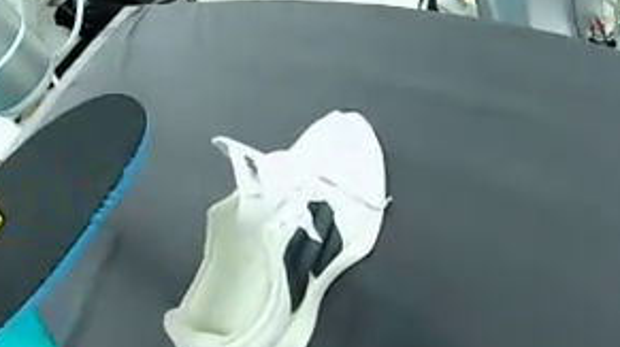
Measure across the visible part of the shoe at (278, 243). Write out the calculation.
Physical size: about 13.5 cm
Edge pixels: (208, 224), (352, 264)
Apparent size = sqrt((352 - 208)^2 + (264 - 224)^2) = 149 px
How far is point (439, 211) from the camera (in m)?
0.396
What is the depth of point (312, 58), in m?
0.584
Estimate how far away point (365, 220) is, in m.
0.404
